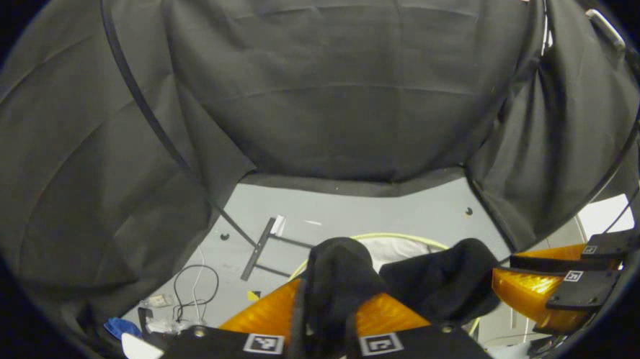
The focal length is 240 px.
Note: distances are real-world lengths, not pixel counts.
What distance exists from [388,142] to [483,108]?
0.417 meters

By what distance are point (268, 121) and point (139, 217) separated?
637 millimetres

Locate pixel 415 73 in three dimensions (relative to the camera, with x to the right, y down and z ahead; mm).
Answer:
(299, -373, 602)

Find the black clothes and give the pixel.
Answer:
[341, 280]

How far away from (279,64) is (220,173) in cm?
58.0

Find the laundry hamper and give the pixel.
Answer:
(391, 237)

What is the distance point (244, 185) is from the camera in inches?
40.85

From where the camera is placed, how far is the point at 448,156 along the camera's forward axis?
0.878 meters

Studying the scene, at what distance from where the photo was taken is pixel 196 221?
2.881 feet

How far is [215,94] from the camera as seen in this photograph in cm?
72.1

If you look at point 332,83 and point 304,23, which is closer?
point 304,23

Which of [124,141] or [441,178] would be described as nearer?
[124,141]

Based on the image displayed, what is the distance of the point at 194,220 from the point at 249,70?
2.344ft

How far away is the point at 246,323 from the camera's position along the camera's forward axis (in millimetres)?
74

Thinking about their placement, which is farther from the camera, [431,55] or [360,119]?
[360,119]

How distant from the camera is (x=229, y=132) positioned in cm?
86.8

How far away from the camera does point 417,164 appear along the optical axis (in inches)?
36.69

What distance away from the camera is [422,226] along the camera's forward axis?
856 mm

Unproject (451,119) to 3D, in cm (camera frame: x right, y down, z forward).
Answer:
(48.5, -24.5, 72.2)
